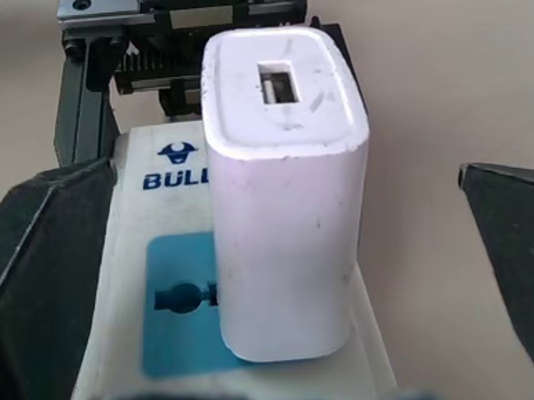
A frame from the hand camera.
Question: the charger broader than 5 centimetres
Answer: No.

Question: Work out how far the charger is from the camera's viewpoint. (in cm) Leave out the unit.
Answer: 8.2

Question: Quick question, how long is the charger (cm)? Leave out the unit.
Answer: 6.2

